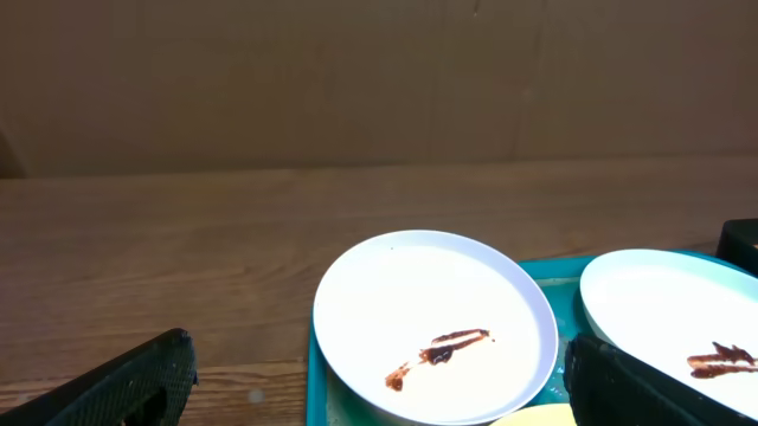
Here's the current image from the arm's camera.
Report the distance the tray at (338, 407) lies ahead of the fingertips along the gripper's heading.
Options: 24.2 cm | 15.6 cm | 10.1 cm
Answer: 10.1 cm
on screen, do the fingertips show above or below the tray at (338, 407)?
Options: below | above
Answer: above
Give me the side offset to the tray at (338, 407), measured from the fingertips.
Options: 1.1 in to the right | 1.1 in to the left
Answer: 1.1 in to the left
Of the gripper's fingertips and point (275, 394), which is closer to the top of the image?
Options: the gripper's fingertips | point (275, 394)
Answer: the gripper's fingertips
